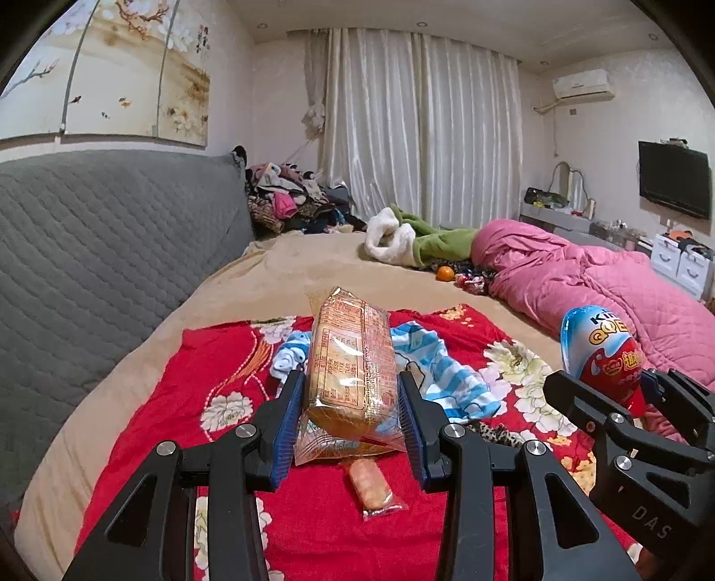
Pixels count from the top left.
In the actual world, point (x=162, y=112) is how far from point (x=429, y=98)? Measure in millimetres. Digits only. 2355
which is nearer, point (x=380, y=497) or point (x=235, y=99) point (x=380, y=497)
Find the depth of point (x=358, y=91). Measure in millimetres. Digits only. 2076
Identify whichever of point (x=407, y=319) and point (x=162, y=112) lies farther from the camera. point (x=162, y=112)
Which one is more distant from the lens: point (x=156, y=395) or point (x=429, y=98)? point (x=429, y=98)
